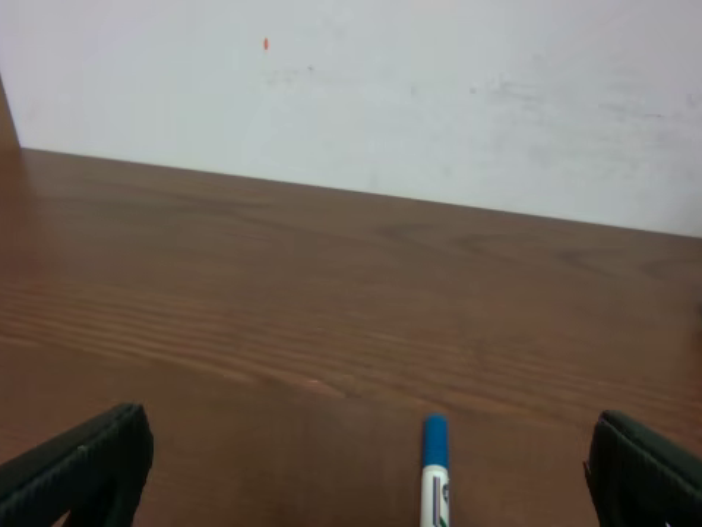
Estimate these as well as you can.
> What's the sideways correction so the jaws line up with the blue marker?
(a) left 4cm (b) right 4cm
b
> What forward advance puts the fingertips level with the blue marker?
(a) 11cm (b) 5cm
a
> In the wrist cam, what up/down offset separates the end effector's pointing axis from the blue marker?
(a) up 14cm (b) down 14cm
b
